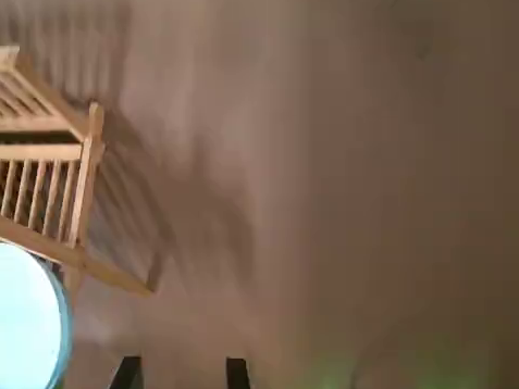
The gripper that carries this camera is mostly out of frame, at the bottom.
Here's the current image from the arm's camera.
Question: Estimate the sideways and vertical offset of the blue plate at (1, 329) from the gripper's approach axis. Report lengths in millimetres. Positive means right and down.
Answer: (-234, 100)

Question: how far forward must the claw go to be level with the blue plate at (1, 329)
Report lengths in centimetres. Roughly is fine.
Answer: 32

